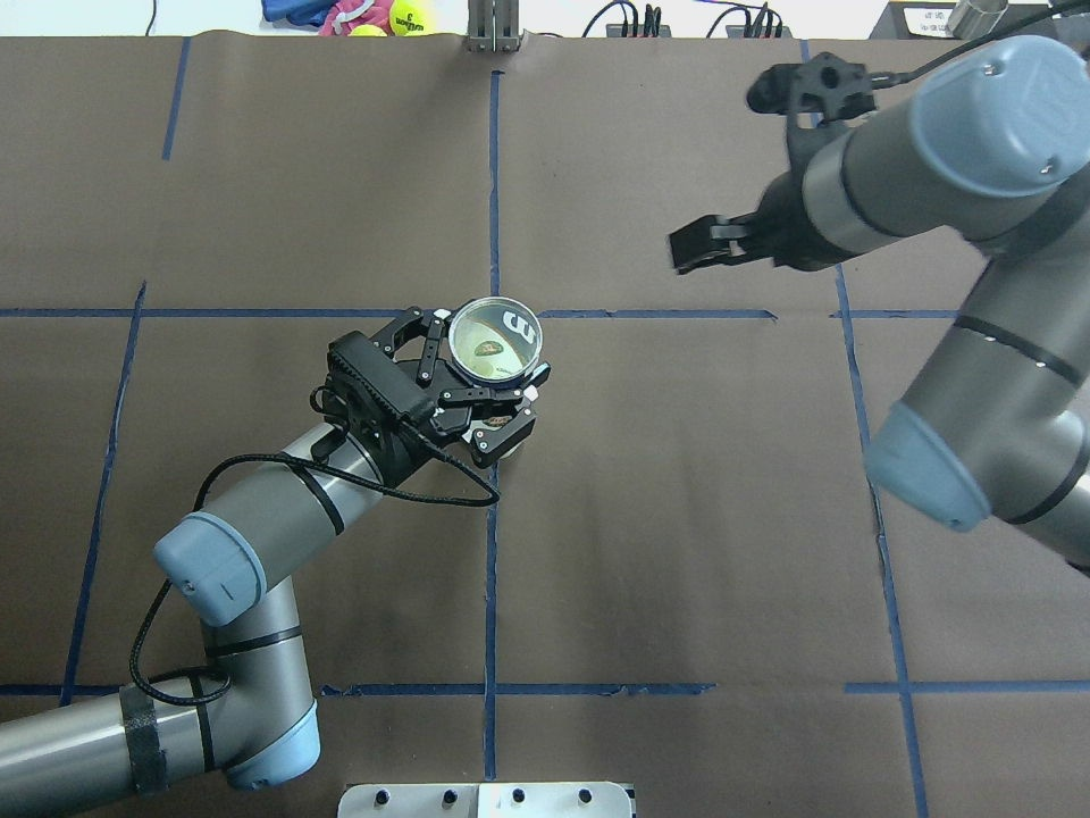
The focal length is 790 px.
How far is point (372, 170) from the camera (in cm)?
96.6
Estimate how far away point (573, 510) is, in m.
0.819
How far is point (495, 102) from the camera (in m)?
1.001
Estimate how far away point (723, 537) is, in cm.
81.3
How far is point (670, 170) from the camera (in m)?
0.971
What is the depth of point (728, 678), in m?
0.762
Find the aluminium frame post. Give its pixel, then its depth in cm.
(493, 27), 99.4 cm
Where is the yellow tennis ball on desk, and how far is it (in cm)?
(408, 17), 111.9 cm
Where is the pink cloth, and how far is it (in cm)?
(379, 15), 114.8 cm
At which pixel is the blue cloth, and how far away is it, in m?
(315, 11), 1.175 m
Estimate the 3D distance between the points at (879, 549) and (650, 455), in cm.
24.8
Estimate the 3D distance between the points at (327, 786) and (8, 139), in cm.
85.0
